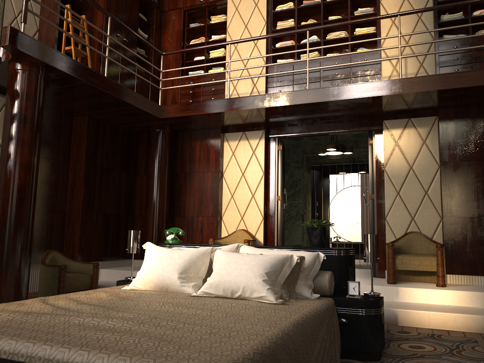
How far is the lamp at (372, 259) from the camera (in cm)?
268.1
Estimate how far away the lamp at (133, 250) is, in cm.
333.1
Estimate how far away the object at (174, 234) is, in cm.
349.7
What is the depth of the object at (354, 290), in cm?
258.6
